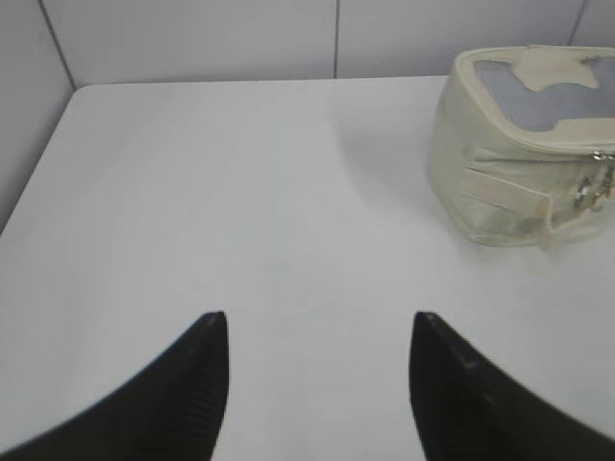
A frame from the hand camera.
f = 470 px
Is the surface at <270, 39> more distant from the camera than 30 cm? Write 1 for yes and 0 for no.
1
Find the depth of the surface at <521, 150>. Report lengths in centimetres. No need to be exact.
37 cm
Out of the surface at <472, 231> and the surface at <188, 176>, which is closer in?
the surface at <472, 231>
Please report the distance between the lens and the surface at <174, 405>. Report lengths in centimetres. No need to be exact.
8 cm
